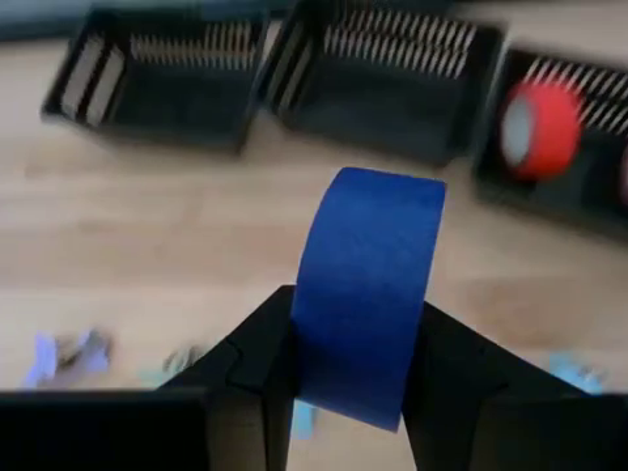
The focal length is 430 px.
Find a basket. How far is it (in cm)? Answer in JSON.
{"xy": [627, 93], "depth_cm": 28.0}
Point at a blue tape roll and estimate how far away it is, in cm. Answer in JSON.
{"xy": [368, 254], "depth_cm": 8.1}
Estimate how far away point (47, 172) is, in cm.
36.1
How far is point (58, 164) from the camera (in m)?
0.362
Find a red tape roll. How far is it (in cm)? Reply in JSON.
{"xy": [539, 124], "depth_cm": 26.2}
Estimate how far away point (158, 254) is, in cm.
32.3
